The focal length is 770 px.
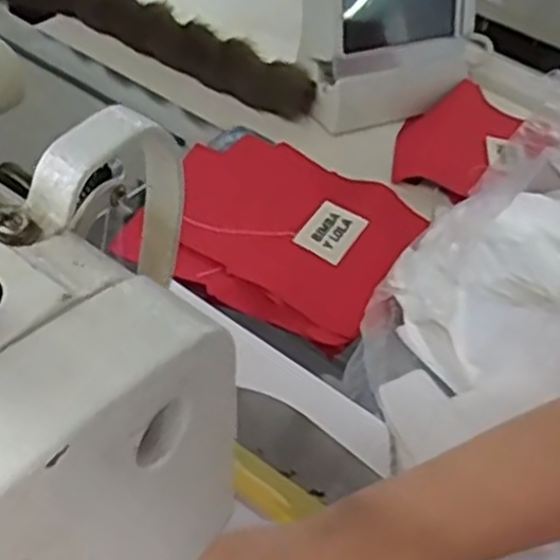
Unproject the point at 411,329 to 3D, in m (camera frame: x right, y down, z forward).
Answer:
(0.081, 0.031, 0.476)

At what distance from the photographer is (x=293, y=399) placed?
0.44 meters

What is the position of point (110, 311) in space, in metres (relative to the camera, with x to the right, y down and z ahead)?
(-0.028, 0.005, 0.128)

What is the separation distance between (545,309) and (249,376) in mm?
185

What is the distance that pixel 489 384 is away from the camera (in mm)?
455

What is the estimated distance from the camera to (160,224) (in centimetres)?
18.2

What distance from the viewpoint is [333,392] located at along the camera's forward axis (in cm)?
44.8

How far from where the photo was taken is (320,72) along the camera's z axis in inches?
25.43

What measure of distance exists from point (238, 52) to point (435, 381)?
0.35 metres

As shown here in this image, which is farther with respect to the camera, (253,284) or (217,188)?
(217,188)

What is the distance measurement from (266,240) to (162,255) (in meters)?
0.34

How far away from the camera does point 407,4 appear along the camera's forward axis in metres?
0.75

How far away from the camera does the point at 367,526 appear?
1.124ft

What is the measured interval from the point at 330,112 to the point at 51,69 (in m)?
0.23

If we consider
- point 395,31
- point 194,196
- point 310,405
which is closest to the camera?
point 310,405

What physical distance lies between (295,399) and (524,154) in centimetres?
35.9

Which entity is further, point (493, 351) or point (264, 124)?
point (264, 124)

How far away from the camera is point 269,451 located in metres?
0.41

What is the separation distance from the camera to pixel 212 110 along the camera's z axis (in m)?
0.68

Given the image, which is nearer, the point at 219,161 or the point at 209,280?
the point at 209,280

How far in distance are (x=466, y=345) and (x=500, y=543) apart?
0.473 feet

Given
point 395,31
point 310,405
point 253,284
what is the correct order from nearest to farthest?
1. point 310,405
2. point 253,284
3. point 395,31

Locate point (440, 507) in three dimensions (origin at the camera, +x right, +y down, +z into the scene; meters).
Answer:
(0.072, 0.102, 0.342)
